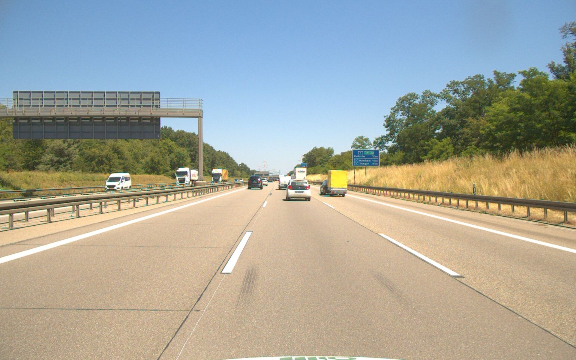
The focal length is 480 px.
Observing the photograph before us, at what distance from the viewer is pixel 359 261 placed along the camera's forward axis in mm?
8777

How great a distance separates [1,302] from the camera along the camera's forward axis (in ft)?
18.6

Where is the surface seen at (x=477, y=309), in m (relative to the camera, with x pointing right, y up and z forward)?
(2.13, -1.46, 5.61)

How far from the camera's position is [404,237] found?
12.5 meters

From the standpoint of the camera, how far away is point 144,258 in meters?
8.83

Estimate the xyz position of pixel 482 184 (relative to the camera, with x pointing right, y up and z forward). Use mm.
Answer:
(11323, -444, 28912)

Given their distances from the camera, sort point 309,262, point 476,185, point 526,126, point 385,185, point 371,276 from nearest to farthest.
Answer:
1. point 371,276
2. point 309,262
3. point 476,185
4. point 526,126
5. point 385,185

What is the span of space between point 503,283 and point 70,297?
5.86 meters

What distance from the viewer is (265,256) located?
9.29m

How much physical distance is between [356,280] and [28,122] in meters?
49.5

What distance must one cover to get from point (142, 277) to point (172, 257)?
1757 mm

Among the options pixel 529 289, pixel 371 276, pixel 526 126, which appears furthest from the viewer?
pixel 526 126

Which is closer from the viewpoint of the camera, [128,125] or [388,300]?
[388,300]

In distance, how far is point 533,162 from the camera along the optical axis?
2778 centimetres

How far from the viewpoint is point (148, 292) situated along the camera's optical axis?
6189 mm

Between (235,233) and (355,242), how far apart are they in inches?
127

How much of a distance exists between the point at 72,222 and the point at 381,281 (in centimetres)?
1158

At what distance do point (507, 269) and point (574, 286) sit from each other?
1.33m

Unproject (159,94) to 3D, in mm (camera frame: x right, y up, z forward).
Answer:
(-13419, 7905, 48648)

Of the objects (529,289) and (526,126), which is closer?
(529,289)

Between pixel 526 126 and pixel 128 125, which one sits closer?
pixel 526 126

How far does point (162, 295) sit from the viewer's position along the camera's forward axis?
6.05 meters

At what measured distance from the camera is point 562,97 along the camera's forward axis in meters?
38.8
